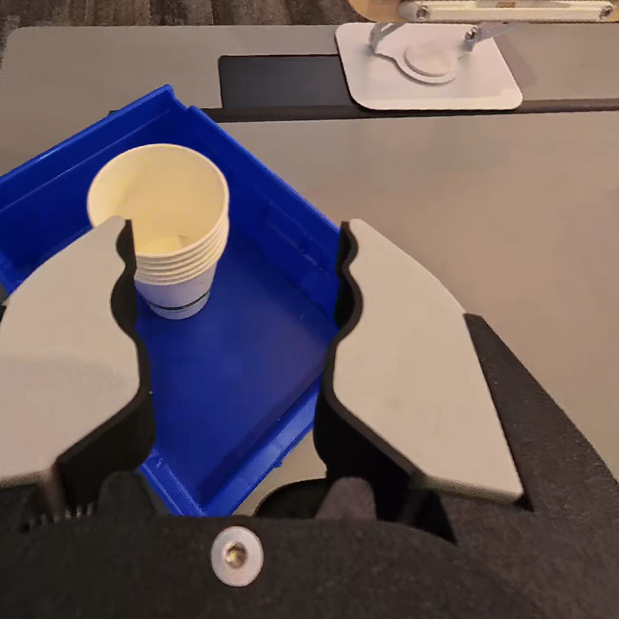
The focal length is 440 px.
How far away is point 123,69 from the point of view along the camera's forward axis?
485 millimetres

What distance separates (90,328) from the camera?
0.080 m

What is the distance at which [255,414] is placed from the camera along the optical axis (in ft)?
1.247

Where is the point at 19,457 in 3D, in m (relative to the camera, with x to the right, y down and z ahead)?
(-0.042, 0.021, 0.060)

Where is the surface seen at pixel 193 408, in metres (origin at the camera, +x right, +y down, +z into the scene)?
(-0.101, 0.079, 0.370)

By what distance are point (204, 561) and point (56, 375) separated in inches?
1.58

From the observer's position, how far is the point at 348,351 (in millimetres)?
86

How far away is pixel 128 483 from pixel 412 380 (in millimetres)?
48

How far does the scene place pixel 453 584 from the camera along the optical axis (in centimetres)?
5.5

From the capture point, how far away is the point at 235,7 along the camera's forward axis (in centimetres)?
161.1

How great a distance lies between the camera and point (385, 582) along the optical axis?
54 mm

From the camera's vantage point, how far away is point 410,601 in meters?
0.053

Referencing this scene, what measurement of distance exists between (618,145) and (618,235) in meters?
0.144

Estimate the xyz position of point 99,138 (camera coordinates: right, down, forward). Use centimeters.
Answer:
(-18.5, -14.9, 34.1)

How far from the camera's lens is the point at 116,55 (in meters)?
0.492

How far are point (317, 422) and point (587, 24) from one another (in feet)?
2.808

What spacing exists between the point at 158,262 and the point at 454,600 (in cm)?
24.2
